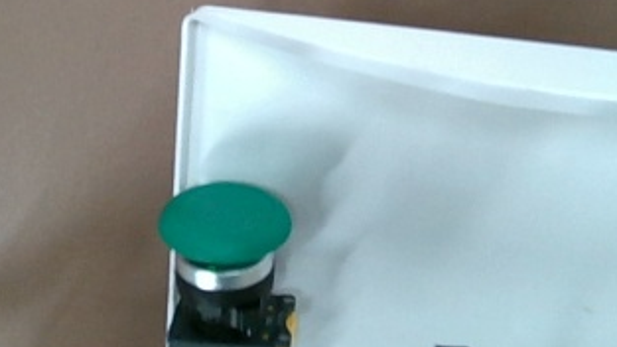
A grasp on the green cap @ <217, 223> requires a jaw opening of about 2.8 centimeters.
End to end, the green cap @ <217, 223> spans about 4.2 centimeters.
